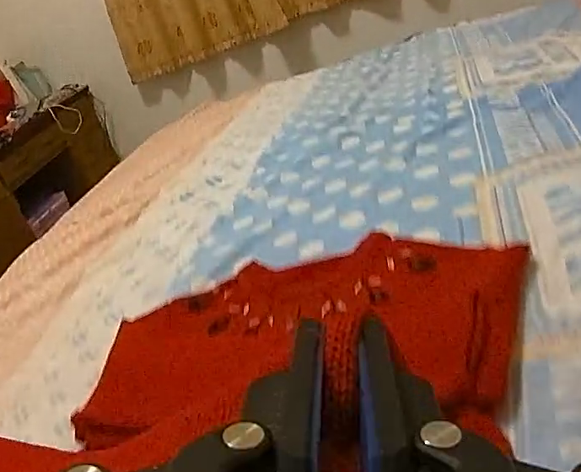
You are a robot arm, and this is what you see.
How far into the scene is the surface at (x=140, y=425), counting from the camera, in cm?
39.7
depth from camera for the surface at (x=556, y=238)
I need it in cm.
40.8
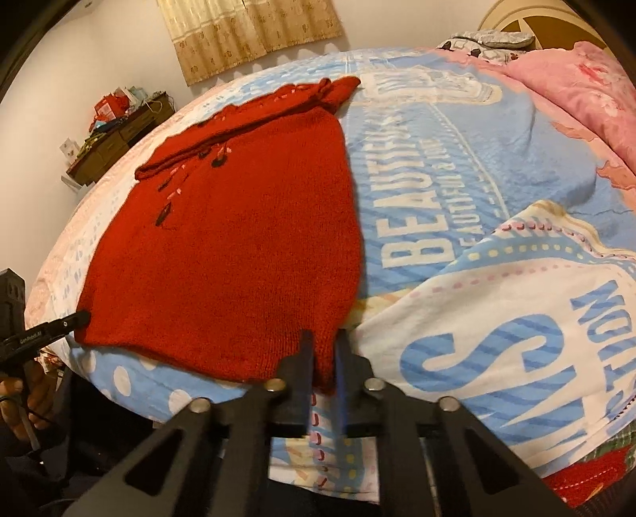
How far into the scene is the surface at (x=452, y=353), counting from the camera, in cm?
9.8
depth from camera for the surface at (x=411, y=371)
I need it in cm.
10.0
